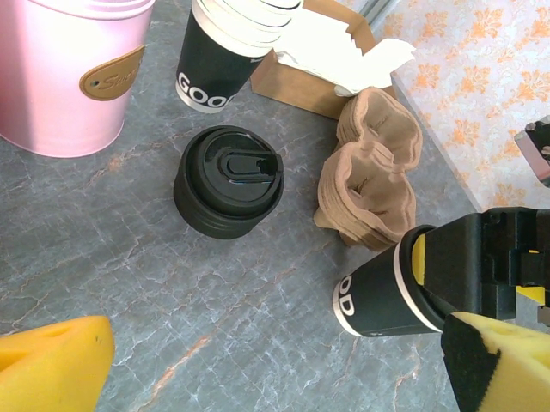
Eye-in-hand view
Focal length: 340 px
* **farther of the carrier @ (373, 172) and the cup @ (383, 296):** The carrier
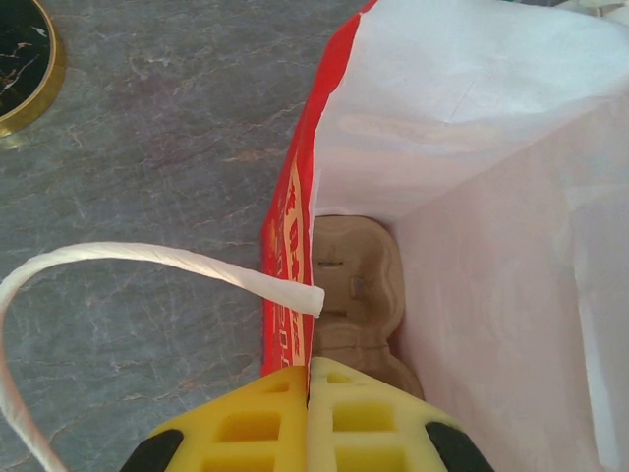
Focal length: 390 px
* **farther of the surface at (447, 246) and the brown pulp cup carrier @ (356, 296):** The brown pulp cup carrier @ (356, 296)
